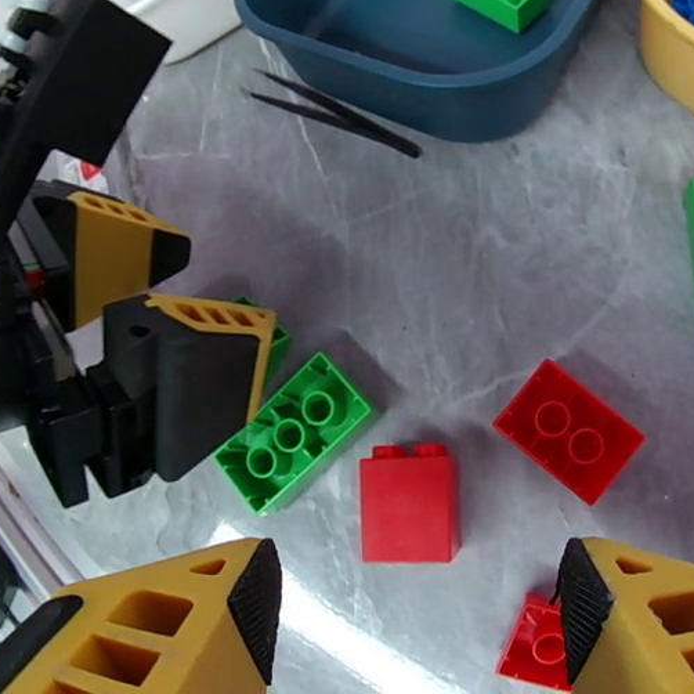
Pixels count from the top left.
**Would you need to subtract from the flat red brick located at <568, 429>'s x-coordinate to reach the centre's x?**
yes

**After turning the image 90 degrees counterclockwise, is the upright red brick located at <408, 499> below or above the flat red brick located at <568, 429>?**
below

